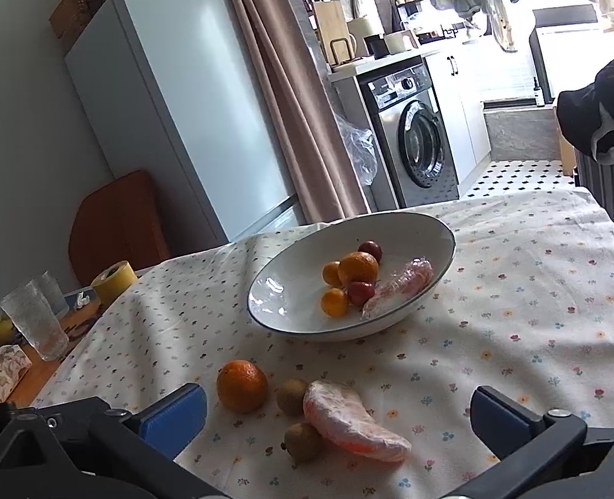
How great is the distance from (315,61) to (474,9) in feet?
3.175

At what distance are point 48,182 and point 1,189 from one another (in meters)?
0.182

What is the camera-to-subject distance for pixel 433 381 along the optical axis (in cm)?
26.3

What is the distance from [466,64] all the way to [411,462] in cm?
263.0

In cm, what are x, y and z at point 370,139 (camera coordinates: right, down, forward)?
(24.6, -44.4, 160.0)

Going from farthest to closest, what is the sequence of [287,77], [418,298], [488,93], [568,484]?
[488,93]
[287,77]
[418,298]
[568,484]

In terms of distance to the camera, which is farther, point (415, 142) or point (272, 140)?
point (415, 142)

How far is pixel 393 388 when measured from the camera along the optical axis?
0.895 feet

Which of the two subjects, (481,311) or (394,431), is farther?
(481,311)

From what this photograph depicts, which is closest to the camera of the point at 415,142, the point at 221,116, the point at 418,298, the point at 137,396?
the point at 418,298

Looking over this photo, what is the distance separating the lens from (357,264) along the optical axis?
1.234ft

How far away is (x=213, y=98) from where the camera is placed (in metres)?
1.117

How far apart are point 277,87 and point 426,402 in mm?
1186

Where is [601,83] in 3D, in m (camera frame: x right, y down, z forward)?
(0.776, -0.475, 0.838)

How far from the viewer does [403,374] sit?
28.0cm

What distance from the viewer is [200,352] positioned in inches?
16.05

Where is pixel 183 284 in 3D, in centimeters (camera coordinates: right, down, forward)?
(-18.3, 5.0, 59.1)

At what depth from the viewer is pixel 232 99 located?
1.167 metres

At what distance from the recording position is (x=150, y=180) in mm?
1205

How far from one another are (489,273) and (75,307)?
0.727 metres

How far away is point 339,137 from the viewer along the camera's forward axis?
138.1cm

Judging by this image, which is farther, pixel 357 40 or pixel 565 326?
pixel 357 40

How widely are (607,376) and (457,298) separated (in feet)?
0.494
